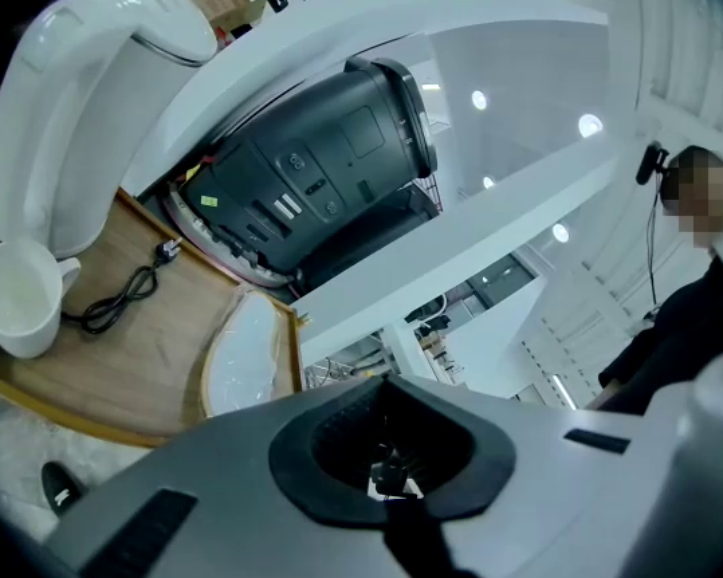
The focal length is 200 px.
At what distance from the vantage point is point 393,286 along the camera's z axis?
758mm

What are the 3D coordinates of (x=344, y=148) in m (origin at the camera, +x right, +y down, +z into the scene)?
(-0.071, -0.489, 0.620)

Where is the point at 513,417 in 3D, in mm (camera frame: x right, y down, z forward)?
(55, 49, 56)

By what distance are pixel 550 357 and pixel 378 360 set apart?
356.0 centimetres

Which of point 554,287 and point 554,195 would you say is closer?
point 554,195

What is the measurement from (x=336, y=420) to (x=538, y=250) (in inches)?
233.15

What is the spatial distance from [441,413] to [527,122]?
4.89m

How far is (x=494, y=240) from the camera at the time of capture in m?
0.67

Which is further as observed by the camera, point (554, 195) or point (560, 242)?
point (560, 242)

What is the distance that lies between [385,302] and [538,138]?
176.58 inches

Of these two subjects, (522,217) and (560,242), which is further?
(560,242)

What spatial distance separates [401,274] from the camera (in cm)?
76.7

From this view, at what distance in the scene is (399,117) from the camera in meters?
0.57

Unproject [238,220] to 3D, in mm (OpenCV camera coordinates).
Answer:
(-474, -255, 698)

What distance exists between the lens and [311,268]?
48.22 inches

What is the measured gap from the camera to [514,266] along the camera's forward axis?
4857 millimetres

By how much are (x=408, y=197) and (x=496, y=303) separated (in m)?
5.03

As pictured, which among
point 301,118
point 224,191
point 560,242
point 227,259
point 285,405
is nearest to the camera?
point 285,405

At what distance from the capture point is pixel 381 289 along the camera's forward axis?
2.560ft

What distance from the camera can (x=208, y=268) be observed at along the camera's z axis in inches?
12.79

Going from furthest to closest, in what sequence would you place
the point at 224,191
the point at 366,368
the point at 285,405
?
the point at 366,368, the point at 224,191, the point at 285,405

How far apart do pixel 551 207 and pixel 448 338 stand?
4842 mm

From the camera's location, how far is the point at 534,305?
265.3cm
